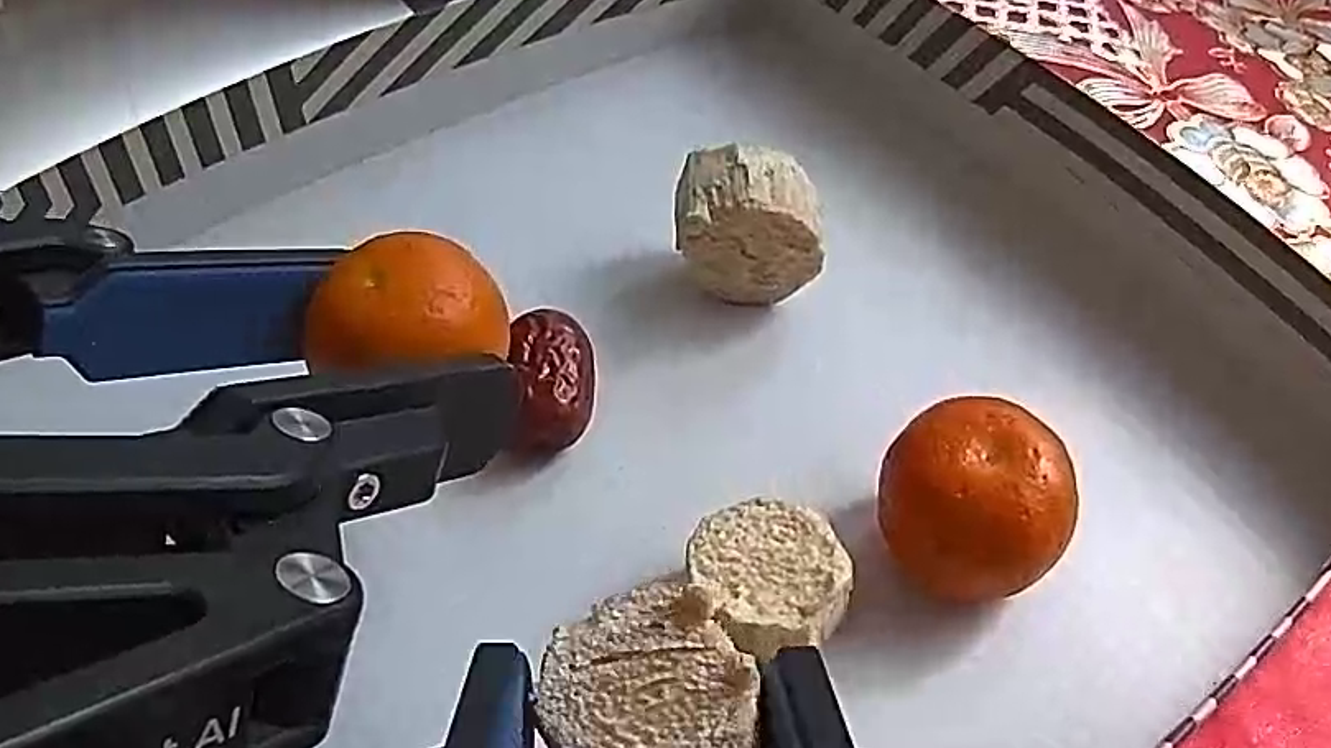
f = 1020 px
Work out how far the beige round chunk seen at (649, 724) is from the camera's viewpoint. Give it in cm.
roughly 10.9 cm
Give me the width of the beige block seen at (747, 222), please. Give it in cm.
roughly 2.9 cm
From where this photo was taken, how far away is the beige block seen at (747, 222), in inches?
roughly 7.6 in
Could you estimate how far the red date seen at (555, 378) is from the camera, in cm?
roughly 18.2 cm
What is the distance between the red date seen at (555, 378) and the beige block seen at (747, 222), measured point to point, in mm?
roughly 49 mm
